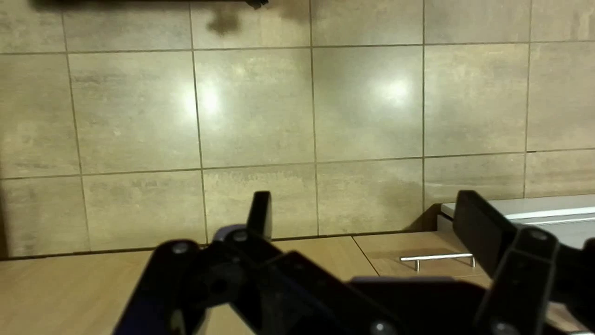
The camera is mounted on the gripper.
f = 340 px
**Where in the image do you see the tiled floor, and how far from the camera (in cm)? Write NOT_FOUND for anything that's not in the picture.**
(x=261, y=139), 105.5 centimetres

